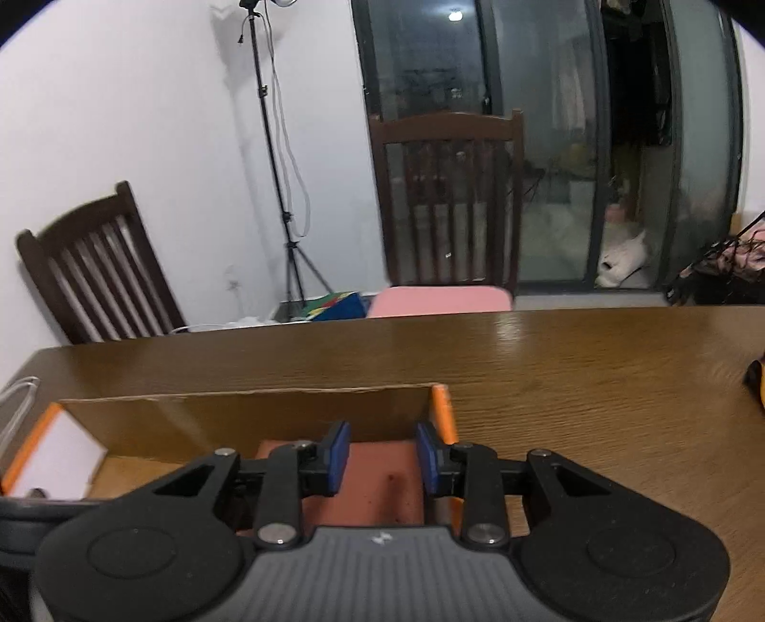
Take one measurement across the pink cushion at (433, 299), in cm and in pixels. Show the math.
Actual size ≈ 36.6 cm
Endpoints: (372, 302), (510, 297)
Size in pixels = √((510 − 372)² + (302 − 297)²) = 138 px
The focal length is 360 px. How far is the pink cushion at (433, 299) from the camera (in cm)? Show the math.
Distance = focal length × actual size ÷ size in pixels = 360 × 36.6 ÷ 138 = 95.5 cm
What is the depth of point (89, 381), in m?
0.355
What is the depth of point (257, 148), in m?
1.381
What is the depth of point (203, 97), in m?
1.026
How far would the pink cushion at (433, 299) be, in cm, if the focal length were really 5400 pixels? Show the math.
Distance = focal length × actual size ÷ size in pixels = 5400 × 36.6 ÷ 138 = 1432.2 cm
